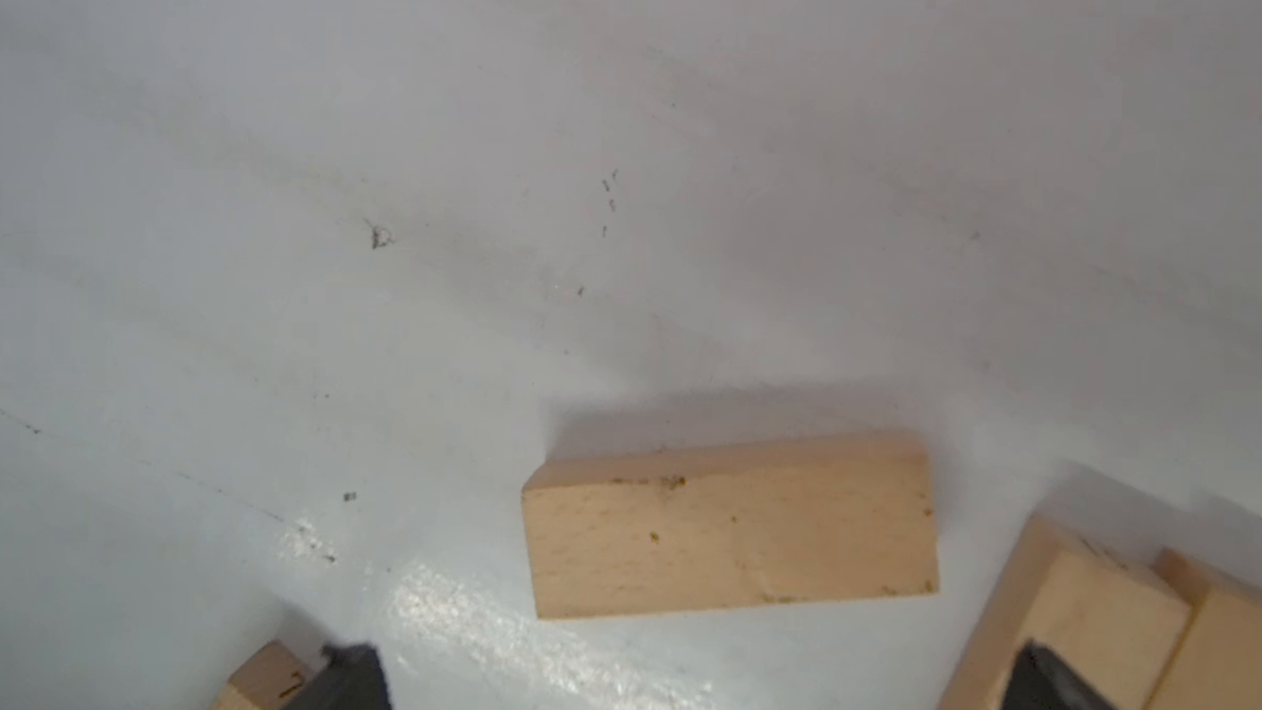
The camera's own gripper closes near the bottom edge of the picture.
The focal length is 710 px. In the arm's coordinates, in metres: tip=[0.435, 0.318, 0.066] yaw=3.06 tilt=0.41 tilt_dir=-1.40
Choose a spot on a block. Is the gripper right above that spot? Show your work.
Block: pixel (767, 522)
Spot straight below the gripper: (706, 560)
Gap right in the image ≈ 0.011 m
Gap up in the image ≈ 0.007 m
Image right, in the arm's axes = (cos(yaw), sin(yaw)) = (cos(3.06), sin(3.06)) = (-0.997, 0.082)
Image up, in the arm's axes = (-sin(yaw), cos(yaw)) = (-0.082, -0.997)
Move = gap right * image right + gap up * image up = 0.011 * (-0.997, 0.082) + 0.007 * (-0.082, -0.997) = (-0.012, -0.006) m
New position = tip + move = (0.435, 0.318) + (-0.012, -0.006) = (0.423, 0.312) m
Distance to move = sqrt((-0.012)^2 + (-0.006)^2) = 0.013 m
Lined up (within 0.02 m)? 0.013 < 0.02, so yes
